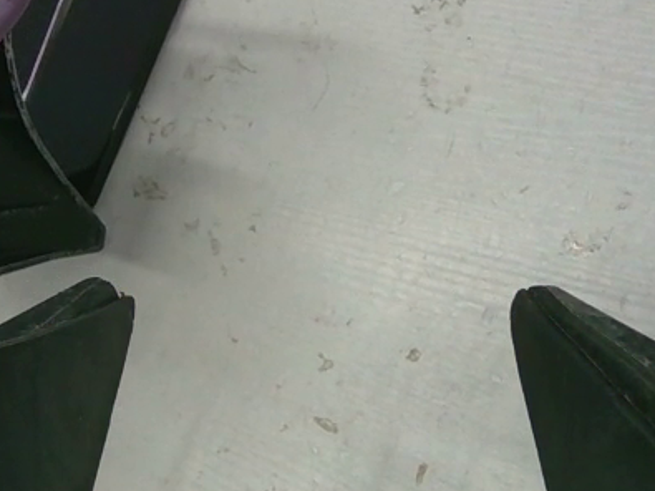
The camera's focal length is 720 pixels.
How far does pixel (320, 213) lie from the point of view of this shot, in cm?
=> 31.5 cm
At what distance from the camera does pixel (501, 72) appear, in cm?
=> 29.7 cm
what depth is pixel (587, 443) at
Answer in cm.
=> 11.1 cm
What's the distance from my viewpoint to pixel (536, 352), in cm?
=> 13.7 cm
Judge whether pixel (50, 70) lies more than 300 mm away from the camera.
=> yes
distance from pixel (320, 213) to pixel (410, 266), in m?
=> 0.048 m
